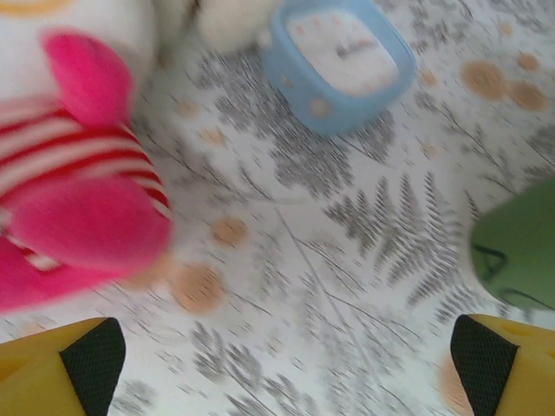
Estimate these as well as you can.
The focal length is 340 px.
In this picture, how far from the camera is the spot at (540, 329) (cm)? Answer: approximately 7.9 cm
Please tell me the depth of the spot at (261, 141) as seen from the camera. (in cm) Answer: approximately 23.8 cm
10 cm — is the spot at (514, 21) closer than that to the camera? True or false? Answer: false
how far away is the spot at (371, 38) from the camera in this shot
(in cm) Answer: approximately 24.3 cm
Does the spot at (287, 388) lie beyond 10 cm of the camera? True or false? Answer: true
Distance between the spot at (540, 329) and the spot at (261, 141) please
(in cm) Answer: approximately 19.1 cm
